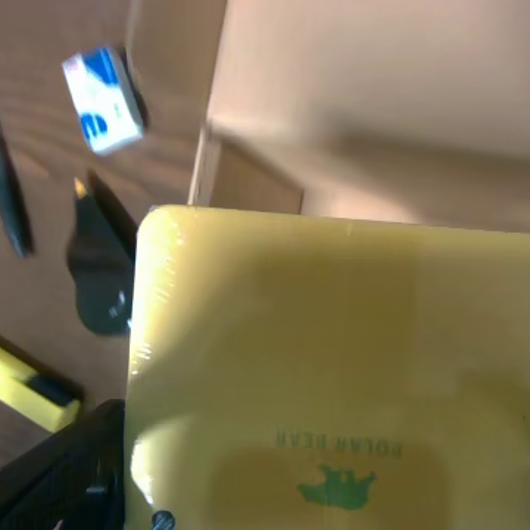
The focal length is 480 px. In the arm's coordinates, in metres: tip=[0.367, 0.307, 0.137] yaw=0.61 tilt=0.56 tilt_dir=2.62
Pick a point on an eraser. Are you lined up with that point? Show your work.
Eraser: at (93, 68)
Where the gripper would land: (325, 438)
Gap right in the picture ≈ -0.175 m
Gap up in the picture ≈ 0.159 m
Picture right, in the arm's axes = (cos(yaw), sin(yaw)) = (cos(0.61), sin(0.61)) = (0.820, 0.573)
Picture up, in the arm's axes = (-sin(yaw), cos(yaw)) = (-0.573, 0.820)
Move = gap right × picture right + gap up × picture up = -0.175 × (0.820, 0.573) + 0.159 × (-0.573, 0.820) = (-0.235, 0.030) m
Target = tip + move = (0.367, 0.307) + (-0.235, 0.030) = (0.132, 0.337) m
Length of the move = √((-0.235)² + 0.030²) = 0.237 m
Lined up (within 0.02 m)? 0.237 ≥ 0.02, so no
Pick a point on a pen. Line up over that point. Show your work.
Pen: at (5, 184)
Where the gripper would land: (325, 438)
Gap right in the picture ≈ -0.249 m
Gap up in the picture ≈ 0.097 m
Picture right, in the arm's axes = (cos(yaw), sin(yaw)) = (cos(0.61), sin(0.61)) = (0.820, 0.573)
Picture up, in the arm's axes = (-sin(yaw), cos(yaw)) = (-0.573, 0.820)
Move = gap right × picture right + gap up × picture up = -0.249 × (0.820, 0.573) + 0.097 × (-0.573, 0.820) = (-0.260, -0.063) m
Target = tip + move = (0.367, 0.307) + (-0.260, -0.063) = (0.107, 0.244) m
Length of the move = √((-0.260)² + (-0.063)²) = 0.268 m
Lined up before the move (within 0.02 m)? 0.268 ≥ 0.02, so no
